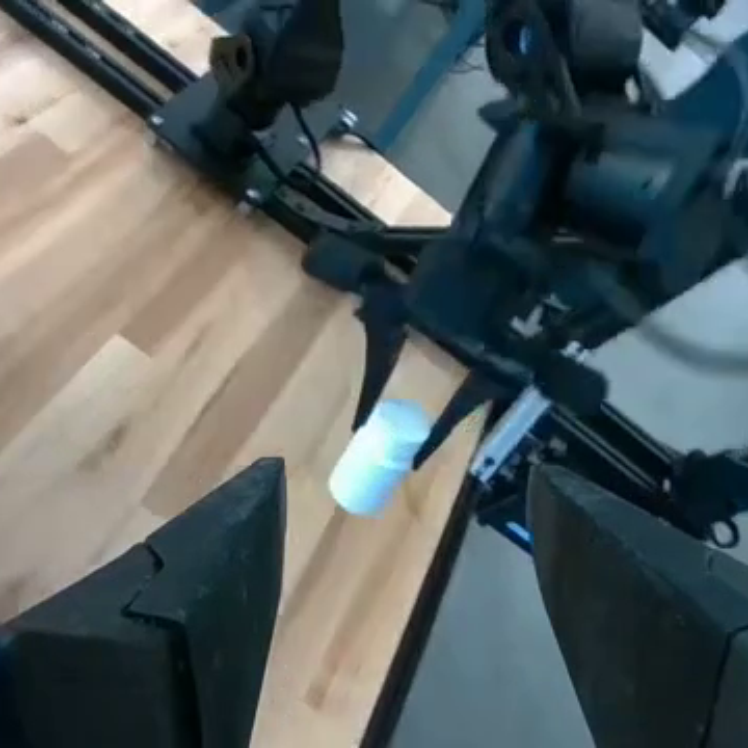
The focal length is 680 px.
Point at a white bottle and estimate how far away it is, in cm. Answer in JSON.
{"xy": [372, 468], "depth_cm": 41.7}
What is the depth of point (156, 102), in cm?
64.0
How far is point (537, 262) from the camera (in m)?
0.343
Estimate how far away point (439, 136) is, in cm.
239.1
